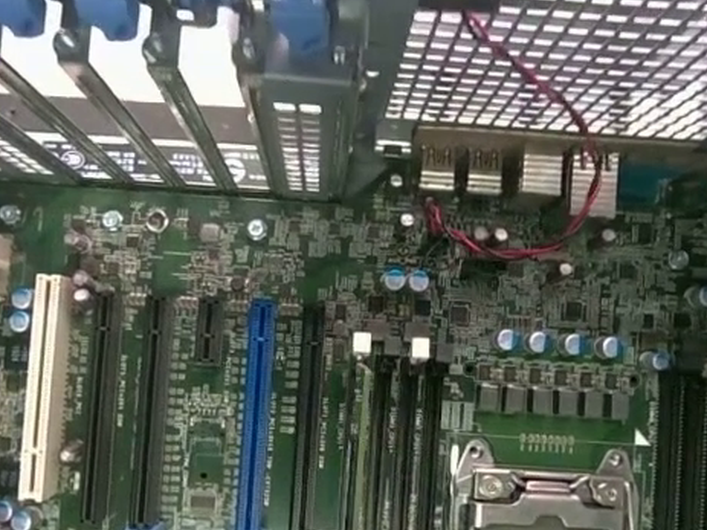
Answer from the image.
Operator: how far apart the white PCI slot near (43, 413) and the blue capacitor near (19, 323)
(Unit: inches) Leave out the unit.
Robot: 1.5
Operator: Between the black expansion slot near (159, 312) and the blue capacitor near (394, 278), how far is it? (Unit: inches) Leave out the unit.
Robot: 3.6
